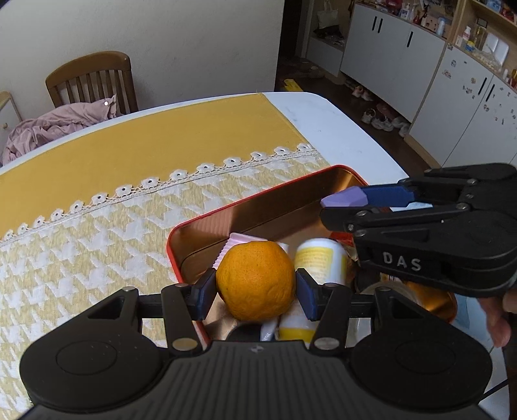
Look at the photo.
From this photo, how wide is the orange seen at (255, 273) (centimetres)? 4.6 centimetres
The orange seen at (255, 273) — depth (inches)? 5.1 inches
